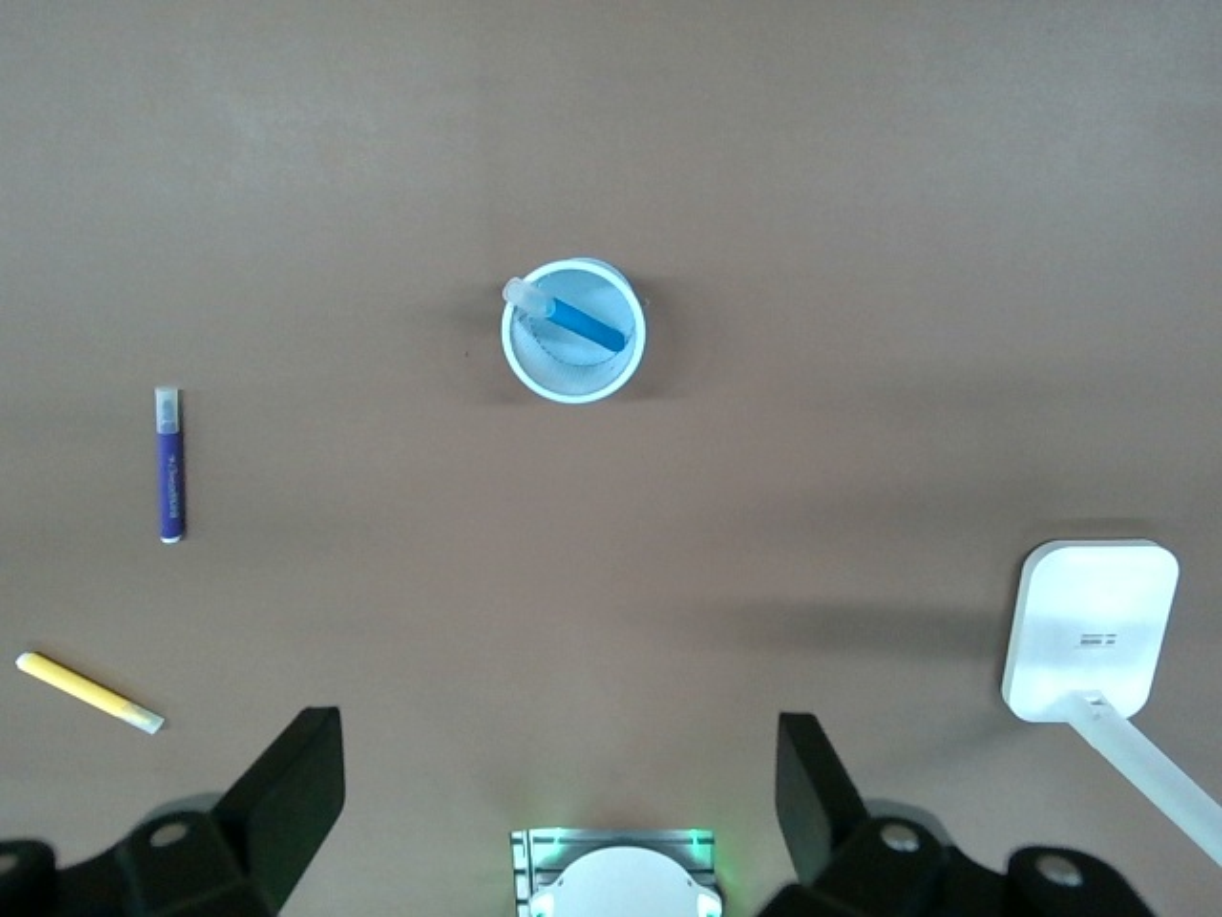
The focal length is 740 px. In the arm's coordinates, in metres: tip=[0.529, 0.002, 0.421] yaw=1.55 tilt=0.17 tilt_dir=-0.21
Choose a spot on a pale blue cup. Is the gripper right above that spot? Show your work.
Pale blue cup: pixel (573, 398)
Where the gripper would land: (613, 382)
Gap right in the picture ≈ -0.024 m
Gap up in the picture ≈ 0.006 m (as if seen from straight overhead; perspective puts the point's pixel below the landing spot)
Picture right, in the arm's axes = (cos(yaw), sin(yaw)) = (cos(1.55), sin(1.55)) = (0.021, 1.000)
Picture up, in the arm's axes = (-sin(yaw), cos(yaw)) = (-1.000, 0.021)
Move = gap right × picture right + gap up × picture up = -0.024 × (0.021, 1.000) + 0.006 × (-1.000, 0.021) = (-0.007, -0.024) m
Target = tip + move = (0.529, 0.002) + (-0.007, -0.024) = (0.522, -0.022) m
Distance to move = √((-0.007)² + (-0.024)²) = 0.025 m
Lined up (within 0.02 m)? 0.025 ≥ 0.02, so no
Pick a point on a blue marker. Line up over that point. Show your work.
Blue marker: pixel (583, 321)
Where the gripper would land: (613, 382)
Gap right in the picture ≈ -0.019 m
Gap up in the picture ≈ 0.052 m
Picture right, in the arm's axes = (cos(yaw), sin(yaw)) = (cos(1.55), sin(1.55)) = (0.021, 1.000)
Picture up, in the arm's axes = (-sin(yaw), cos(yaw)) = (-1.000, 0.021)
Move = gap right × picture right + gap up × picture up = -0.019 × (0.021, 1.000) + 0.052 × (-1.000, 0.021) = (-0.052, -0.018) m
Target = tip + move = (0.529, 0.002) + (-0.052, -0.018) = (0.477, -0.016) m
Distance to move = √((-0.052)² + (-0.018)²) = 0.055 m
Lined up before the move (within 0.02 m)? 0.055 ≥ 0.02, so no
